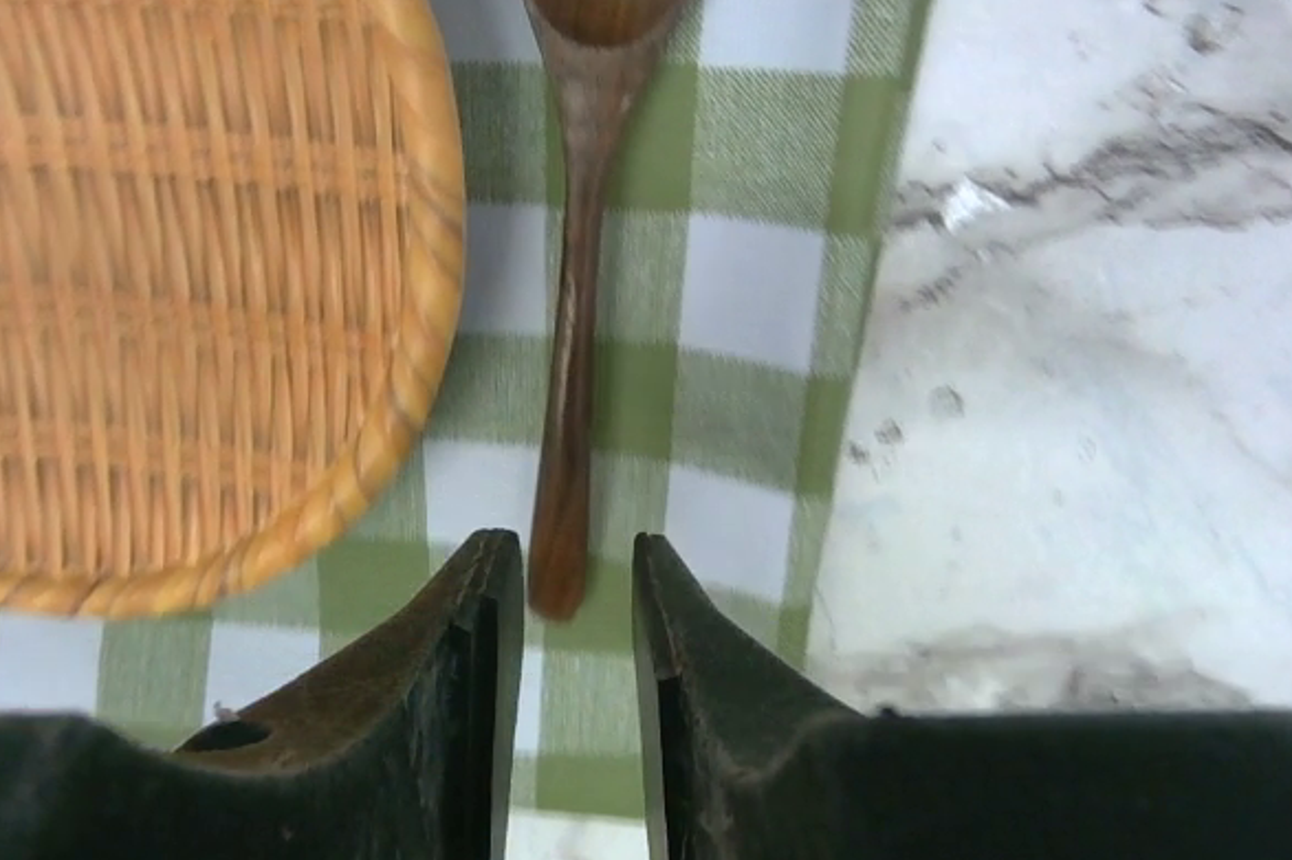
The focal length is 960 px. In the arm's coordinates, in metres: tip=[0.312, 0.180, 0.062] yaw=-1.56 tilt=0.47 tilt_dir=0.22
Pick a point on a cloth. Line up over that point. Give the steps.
Cloth: pixel (756, 172)
Going straight down, the gripper lands at: (600, 457)
Offset right in the picture: about 0.027 m
Offset up in the picture: about 0.054 m
Picture right, in the arm's axes = (cos(yaw), sin(yaw)) = (cos(-1.56), sin(-1.56)) = (0.011, -1.000)
Picture up, in the arm's axes = (-sin(yaw), cos(yaw)) = (1.000, 0.011)
Move = offset right * picture right + offset up * picture up = 0.027 * (0.011, -1.000) + 0.054 * (1.000, 0.011) = (0.054, -0.026) m
New position = tip + move = (0.312, 0.180) + (0.054, -0.026) = (0.366, 0.154) m
Length of the move = sqrt(0.054^2 + (-0.026)^2) = 0.060 m
Lined up before the move (within 0.02 m)? 0.060 >= 0.02, so no
